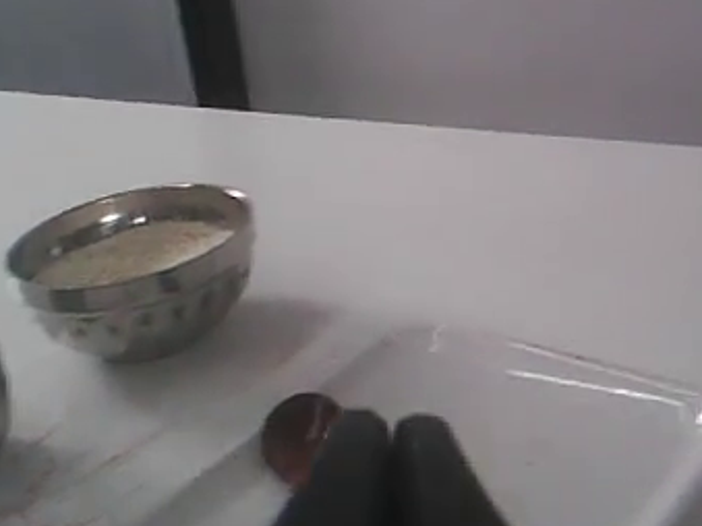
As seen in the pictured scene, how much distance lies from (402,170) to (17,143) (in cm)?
47.8

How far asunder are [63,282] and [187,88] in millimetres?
989

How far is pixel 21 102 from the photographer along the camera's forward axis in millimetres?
1274

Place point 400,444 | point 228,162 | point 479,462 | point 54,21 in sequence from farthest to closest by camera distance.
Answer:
1. point 54,21
2. point 228,162
3. point 479,462
4. point 400,444

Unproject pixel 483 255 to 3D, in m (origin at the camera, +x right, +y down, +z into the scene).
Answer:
(0.086, -0.005, 0.657)

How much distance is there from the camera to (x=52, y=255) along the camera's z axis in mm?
625

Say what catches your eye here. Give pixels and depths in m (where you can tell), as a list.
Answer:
- tray [642, 446]: 0.452 m
- spoon [295, 437]

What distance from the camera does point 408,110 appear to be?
4.465ft

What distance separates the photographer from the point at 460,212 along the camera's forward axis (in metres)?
0.727

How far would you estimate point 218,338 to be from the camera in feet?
2.010

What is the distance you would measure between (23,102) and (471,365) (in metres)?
0.905

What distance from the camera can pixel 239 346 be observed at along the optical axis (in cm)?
60.0

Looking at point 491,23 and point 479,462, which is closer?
point 479,462

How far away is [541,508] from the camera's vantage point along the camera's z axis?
1.399 feet

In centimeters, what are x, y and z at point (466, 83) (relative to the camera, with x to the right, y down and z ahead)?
(14.8, -22.9, 128.7)

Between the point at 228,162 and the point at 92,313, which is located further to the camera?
the point at 228,162

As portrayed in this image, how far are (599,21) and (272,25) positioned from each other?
1.630 ft

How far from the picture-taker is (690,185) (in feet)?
2.308
